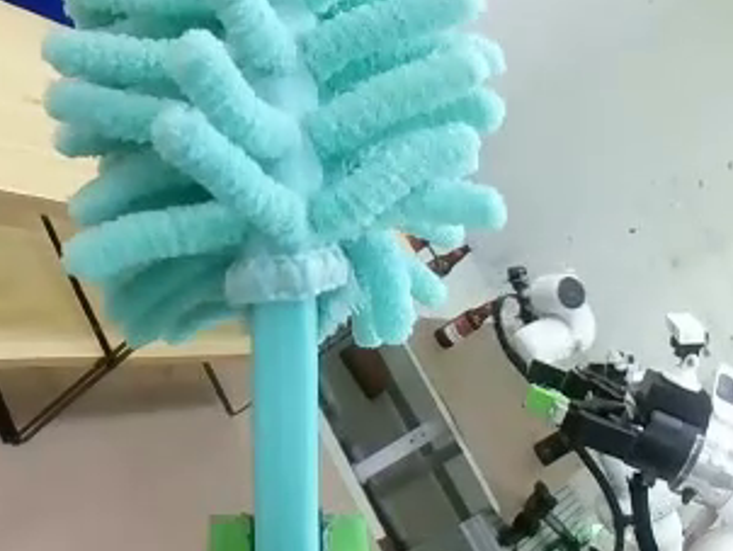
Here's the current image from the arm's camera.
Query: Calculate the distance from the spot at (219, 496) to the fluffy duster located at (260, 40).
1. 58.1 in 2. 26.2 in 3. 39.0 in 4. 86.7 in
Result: 3
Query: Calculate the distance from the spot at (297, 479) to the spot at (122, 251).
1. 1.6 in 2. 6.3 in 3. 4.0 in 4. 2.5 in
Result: 1
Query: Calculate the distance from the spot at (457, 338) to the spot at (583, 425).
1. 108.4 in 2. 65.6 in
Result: 2
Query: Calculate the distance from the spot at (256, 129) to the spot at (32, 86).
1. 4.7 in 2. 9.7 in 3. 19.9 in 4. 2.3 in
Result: 3
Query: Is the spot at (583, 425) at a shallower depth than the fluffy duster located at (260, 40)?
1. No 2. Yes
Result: 1
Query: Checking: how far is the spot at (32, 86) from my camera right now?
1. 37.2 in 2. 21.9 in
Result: 2
